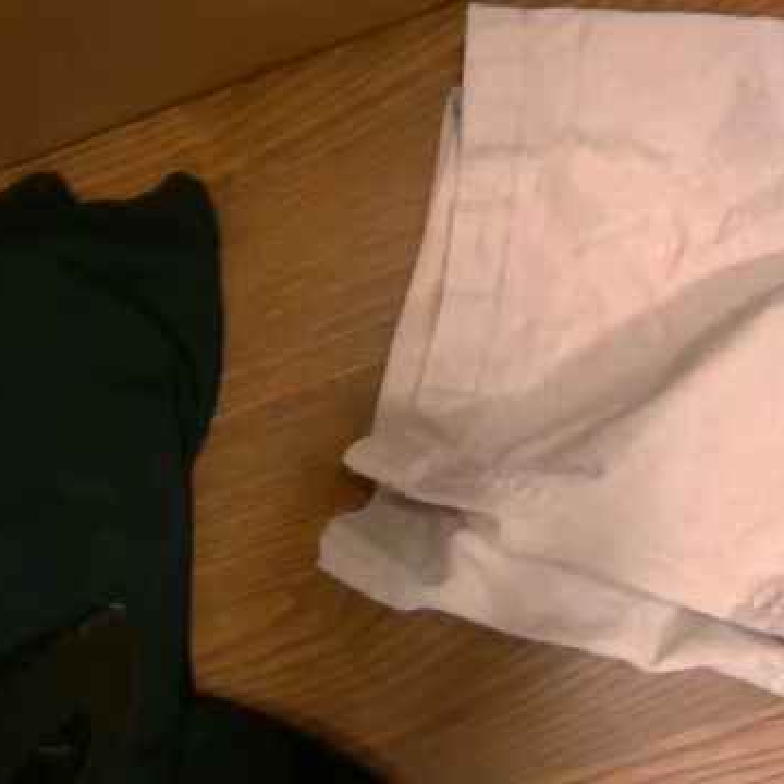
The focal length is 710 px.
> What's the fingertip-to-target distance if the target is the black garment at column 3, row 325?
The Euclidean distance from the gripper fingertips to the black garment at column 3, row 325 is 348 mm.
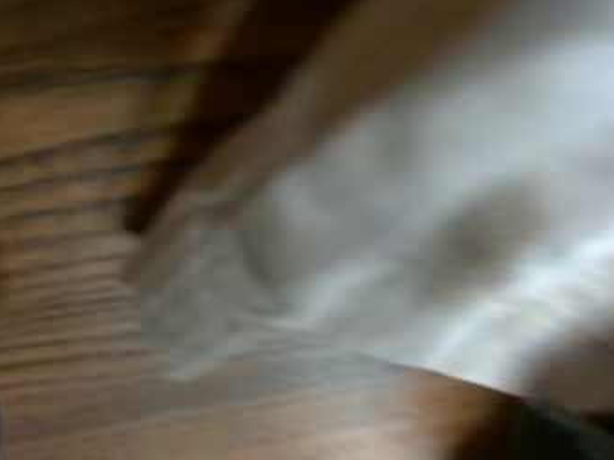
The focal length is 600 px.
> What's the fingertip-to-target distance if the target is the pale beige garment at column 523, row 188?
The Euclidean distance from the gripper fingertips to the pale beige garment at column 523, row 188 is 59 mm.
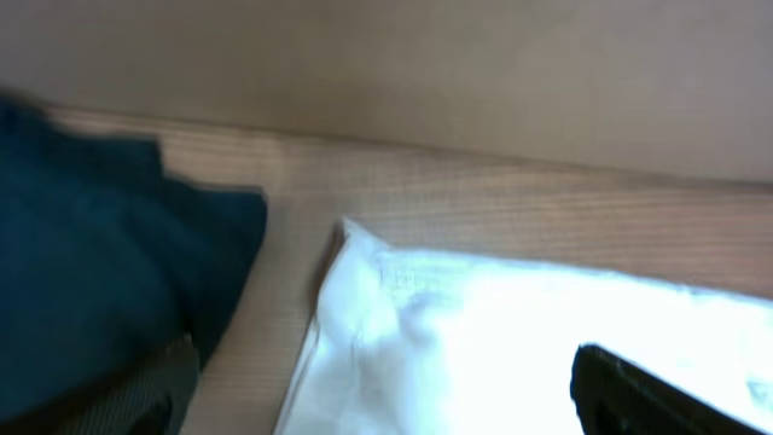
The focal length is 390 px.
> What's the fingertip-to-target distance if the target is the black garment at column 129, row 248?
The Euclidean distance from the gripper fingertips to the black garment is 190 mm.
